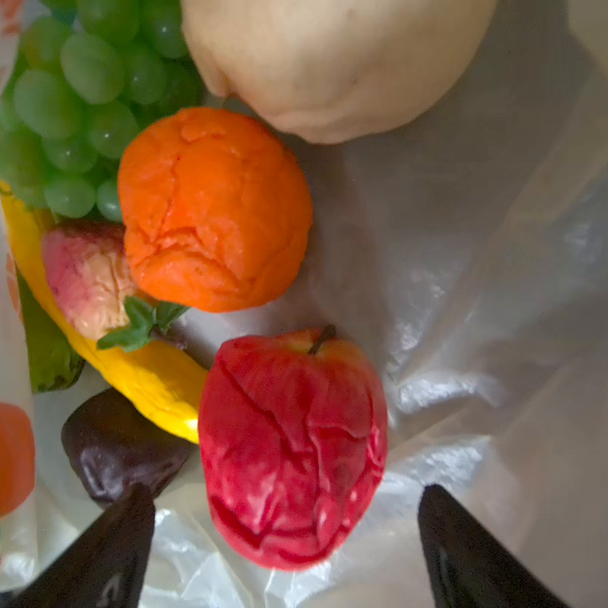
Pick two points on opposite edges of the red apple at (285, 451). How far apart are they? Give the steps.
Real span ~ 6.2 cm
Edge pixels: (202, 462), (386, 439)
Span in pixels = sqrt((386 - 202)**2 + (462 - 439)**2) = 185 px
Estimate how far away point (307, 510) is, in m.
0.099
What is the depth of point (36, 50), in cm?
10.9
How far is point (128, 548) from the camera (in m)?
0.079
